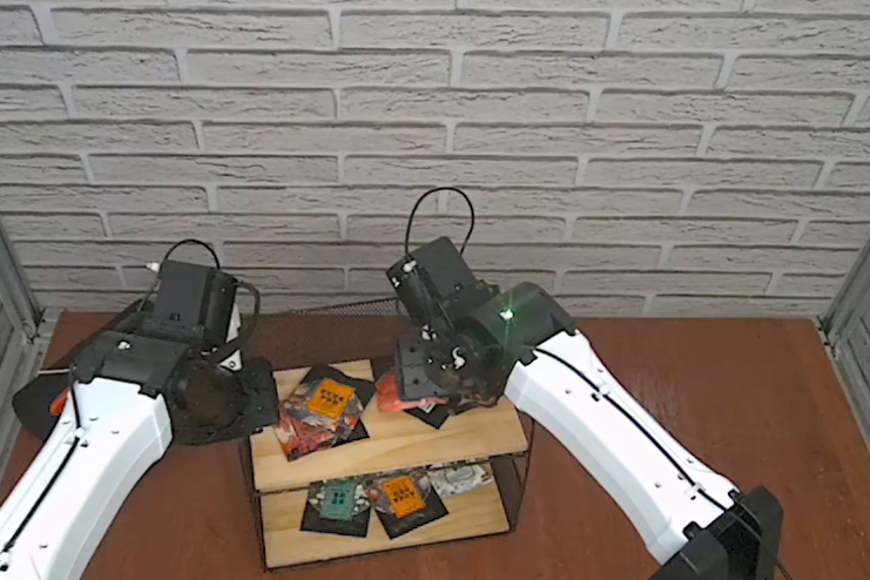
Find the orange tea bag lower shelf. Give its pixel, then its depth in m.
(404, 504), 1.005 m
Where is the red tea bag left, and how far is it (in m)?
(297, 438), 0.883 m
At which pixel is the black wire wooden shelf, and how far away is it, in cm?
(348, 464), 87.8 cm
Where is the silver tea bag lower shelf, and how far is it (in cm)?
(449, 479), 102.9 cm
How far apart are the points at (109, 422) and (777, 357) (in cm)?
97.9
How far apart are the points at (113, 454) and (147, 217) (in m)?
0.68
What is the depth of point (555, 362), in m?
0.62
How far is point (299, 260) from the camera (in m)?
1.19
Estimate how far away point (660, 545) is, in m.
0.60
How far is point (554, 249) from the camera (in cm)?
117.9
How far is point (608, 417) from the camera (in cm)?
62.2
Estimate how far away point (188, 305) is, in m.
0.66
